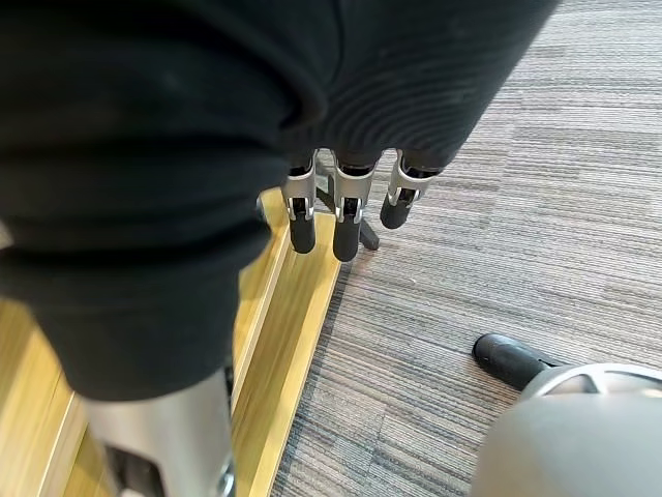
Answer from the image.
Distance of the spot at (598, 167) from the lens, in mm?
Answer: 478 mm
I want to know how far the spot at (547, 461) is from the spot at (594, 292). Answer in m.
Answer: 0.417 m
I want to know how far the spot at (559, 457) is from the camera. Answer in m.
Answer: 0.144 m
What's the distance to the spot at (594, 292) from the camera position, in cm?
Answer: 44.5 cm
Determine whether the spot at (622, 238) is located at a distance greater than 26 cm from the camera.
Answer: yes
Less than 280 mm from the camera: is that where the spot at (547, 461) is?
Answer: yes
